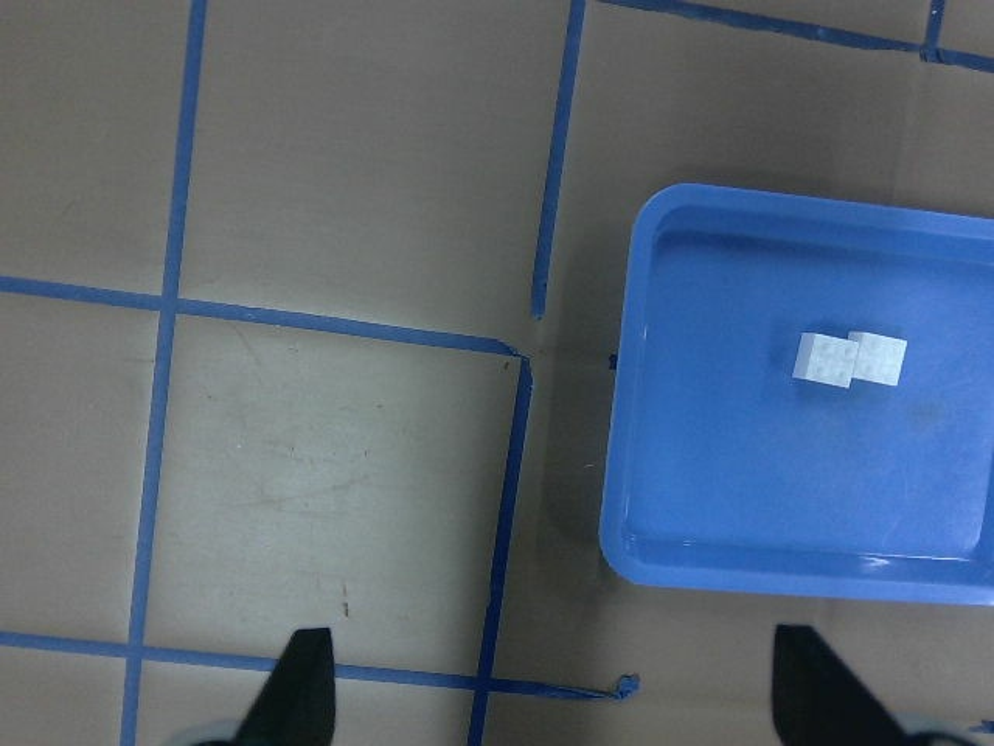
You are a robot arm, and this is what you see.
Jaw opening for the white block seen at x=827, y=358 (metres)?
0.035 m
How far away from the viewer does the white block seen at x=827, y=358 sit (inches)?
It's roughly 18.7 in from the lens.
